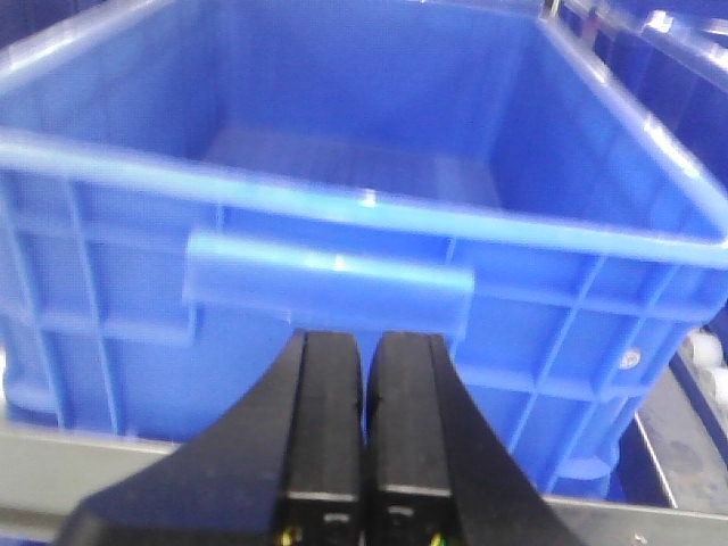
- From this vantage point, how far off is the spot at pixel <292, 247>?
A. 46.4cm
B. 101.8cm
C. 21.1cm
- C. 21.1cm
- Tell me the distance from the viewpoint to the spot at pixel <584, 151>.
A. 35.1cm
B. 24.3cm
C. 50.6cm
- A. 35.1cm
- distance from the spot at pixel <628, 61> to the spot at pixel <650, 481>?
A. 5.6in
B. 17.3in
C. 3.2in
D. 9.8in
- B. 17.3in
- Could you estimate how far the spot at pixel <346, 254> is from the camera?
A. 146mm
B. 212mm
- B. 212mm
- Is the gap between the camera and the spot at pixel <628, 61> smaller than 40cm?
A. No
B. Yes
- A. No
